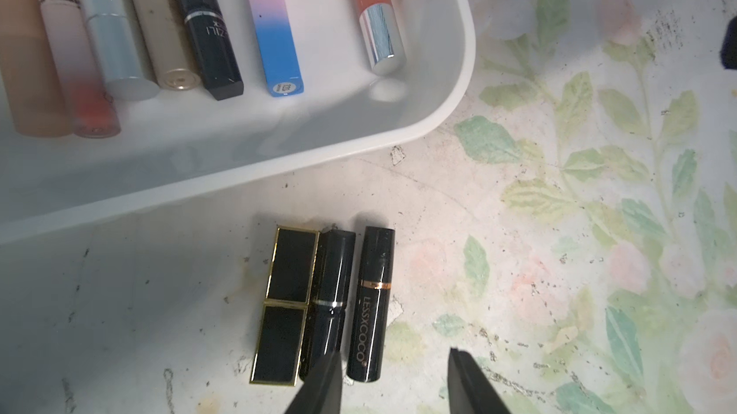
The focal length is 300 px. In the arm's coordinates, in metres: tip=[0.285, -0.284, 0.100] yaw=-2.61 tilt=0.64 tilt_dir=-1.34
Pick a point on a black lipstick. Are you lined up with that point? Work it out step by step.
Black lipstick: at (334, 255)
Going straight down, the gripper lands at: (367, 305)
Gap right in the picture ≈ -0.018 m
Gap up in the picture ≈ 0.025 m
Picture right, in the arm's axes = (cos(yaw), sin(yaw)) = (cos(-2.61), sin(-2.61)) = (-0.862, -0.507)
Picture up, in the arm's axes = (-sin(yaw), cos(yaw)) = (0.507, -0.862)
Move = gap right * picture right + gap up * picture up = -0.018 * (-0.862, -0.507) + 0.025 * (0.507, -0.862) = (0.028, -0.012) m
Target = tip + move = (0.285, -0.284) + (0.028, -0.012) = (0.313, -0.296) m
Length of the move = sqrt(0.028^2 + (-0.012)^2) = 0.030 m
Lined up (within 0.02 m)? 0.030 >= 0.02, so no
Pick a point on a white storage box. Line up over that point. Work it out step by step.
White storage box: at (190, 145)
Going straight down, the gripper lands at: (367, 305)
Gap right in the picture ≈ -0.100 m
Gap up in the picture ≈ 0.084 m
Picture right, in the arm's axes = (cos(yaw), sin(yaw)) = (cos(-2.61), sin(-2.61)) = (-0.862, -0.507)
Picture up, in the arm's axes = (-sin(yaw), cos(yaw)) = (0.507, -0.862)
Move = gap right * picture right + gap up * picture up = -0.100 * (-0.862, -0.507) + 0.084 * (0.507, -0.862) = (0.129, -0.022) m
Target = tip + move = (0.285, -0.284) + (0.129, -0.022) = (0.414, -0.306) m
Length of the move = sqrt(0.129^2 + (-0.022)^2) = 0.131 m
Lined up before the move (within 0.02 m)? 0.131 >= 0.02, so no
